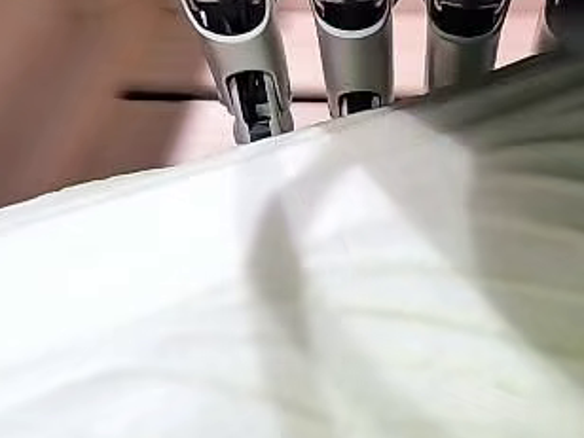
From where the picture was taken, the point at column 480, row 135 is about 0.086 metres away.
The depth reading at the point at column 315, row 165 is 0.088 metres.
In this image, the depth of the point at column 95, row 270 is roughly 0.086 metres.
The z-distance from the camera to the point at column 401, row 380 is 0.079 metres.
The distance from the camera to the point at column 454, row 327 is 0.079 metres.
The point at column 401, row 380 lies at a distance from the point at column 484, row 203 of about 0.028 metres.
